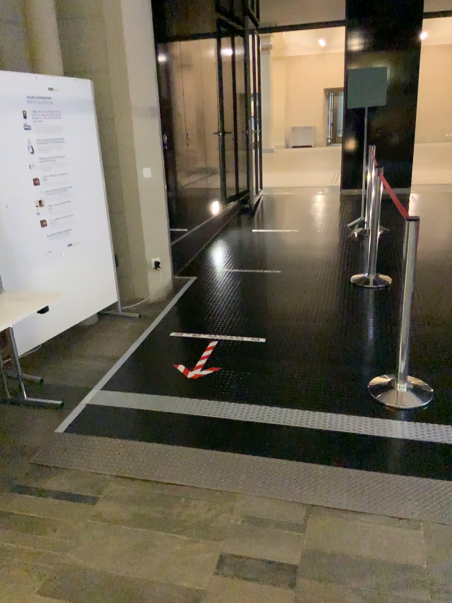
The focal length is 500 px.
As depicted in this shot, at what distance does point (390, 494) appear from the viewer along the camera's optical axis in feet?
7.05

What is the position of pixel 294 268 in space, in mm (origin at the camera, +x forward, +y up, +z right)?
(4961, 261, 686)

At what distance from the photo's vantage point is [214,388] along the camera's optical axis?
301cm

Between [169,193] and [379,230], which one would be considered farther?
[169,193]

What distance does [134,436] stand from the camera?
2643 mm

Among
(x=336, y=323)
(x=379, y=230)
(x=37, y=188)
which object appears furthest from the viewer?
(x=379, y=230)

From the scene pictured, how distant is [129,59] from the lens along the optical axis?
412cm

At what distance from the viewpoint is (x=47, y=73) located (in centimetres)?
367

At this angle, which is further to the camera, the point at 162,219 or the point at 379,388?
the point at 162,219

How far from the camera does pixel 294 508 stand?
2.11 metres

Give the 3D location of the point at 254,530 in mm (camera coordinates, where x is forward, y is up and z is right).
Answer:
(2012, -943, 117)

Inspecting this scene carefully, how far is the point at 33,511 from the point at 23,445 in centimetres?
54

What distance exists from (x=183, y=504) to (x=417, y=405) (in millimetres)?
1372

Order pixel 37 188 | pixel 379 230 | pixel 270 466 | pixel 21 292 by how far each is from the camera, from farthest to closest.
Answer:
1. pixel 379 230
2. pixel 37 188
3. pixel 21 292
4. pixel 270 466

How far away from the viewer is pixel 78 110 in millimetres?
3748

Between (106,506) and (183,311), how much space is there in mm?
2235

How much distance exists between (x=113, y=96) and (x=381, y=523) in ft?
12.1

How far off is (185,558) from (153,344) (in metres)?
1.89

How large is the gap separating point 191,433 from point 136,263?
92.7 inches

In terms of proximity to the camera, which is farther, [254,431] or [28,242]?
[28,242]

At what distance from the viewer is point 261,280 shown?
15.6ft

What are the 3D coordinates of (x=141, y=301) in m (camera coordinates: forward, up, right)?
(4.73, -0.06, -0.79)

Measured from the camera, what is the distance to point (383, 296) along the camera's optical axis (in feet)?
13.7
